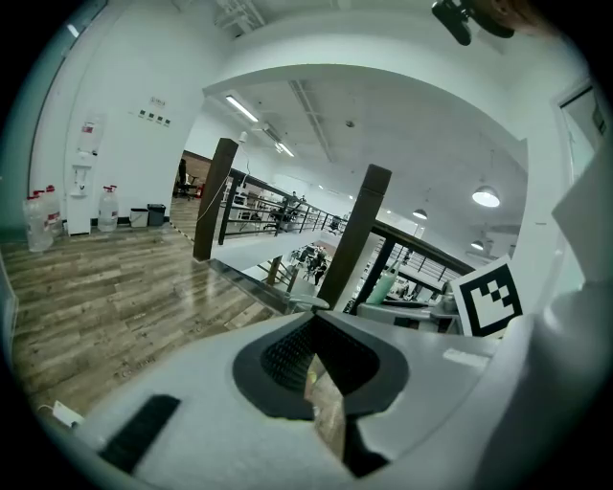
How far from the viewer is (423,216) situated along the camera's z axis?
13.757 feet

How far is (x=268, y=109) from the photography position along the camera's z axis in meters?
3.384

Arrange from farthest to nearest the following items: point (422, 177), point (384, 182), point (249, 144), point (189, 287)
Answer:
1. point (249, 144)
2. point (422, 177)
3. point (189, 287)
4. point (384, 182)

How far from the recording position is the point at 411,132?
252.0cm

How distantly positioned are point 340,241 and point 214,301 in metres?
1.045

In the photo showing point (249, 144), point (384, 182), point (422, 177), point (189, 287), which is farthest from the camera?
point (249, 144)

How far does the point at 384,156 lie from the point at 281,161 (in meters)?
4.626

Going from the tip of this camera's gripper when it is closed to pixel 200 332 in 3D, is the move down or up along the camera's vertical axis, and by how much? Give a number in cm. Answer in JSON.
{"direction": "down", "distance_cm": 50.5}

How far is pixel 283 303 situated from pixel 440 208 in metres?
6.809

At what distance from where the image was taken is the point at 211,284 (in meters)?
1.115

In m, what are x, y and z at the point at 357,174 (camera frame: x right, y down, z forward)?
(2.017, -2.849, 5.623)

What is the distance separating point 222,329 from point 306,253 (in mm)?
7324

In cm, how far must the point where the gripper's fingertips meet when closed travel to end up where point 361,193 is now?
80.3

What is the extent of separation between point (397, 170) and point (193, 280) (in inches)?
243.49

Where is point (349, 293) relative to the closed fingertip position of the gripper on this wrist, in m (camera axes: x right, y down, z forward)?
(0.287, 0.332, 0.925)

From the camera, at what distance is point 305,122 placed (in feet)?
12.184

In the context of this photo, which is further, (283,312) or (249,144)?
(249,144)

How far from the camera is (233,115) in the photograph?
11.416 ft

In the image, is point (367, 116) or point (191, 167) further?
point (191, 167)

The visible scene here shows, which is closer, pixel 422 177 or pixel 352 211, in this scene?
pixel 352 211

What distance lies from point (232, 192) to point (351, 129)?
153.31 inches

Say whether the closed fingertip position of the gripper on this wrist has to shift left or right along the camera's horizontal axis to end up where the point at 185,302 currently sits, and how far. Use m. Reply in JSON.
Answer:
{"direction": "left", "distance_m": 0.907}

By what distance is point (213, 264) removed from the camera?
4.569 ft

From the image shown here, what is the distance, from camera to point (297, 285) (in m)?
5.607

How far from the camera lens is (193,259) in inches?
51.60

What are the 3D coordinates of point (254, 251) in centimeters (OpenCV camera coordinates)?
(-87.0, 14.3, 218.8)

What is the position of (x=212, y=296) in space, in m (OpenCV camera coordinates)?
(-0.788, 0.438, 1.003)
